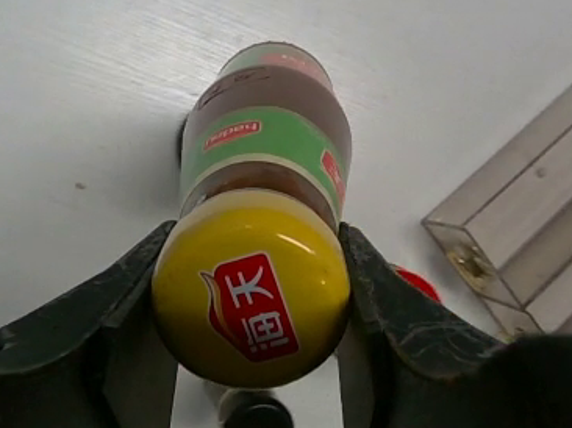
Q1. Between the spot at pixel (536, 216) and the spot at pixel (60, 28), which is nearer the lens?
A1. spot at pixel (60, 28)

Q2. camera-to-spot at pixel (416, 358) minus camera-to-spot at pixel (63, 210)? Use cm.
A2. -34.9

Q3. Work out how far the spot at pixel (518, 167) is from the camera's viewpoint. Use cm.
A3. 50.9

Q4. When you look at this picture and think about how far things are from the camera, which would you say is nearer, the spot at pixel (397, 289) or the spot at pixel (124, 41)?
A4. spot at pixel (397, 289)

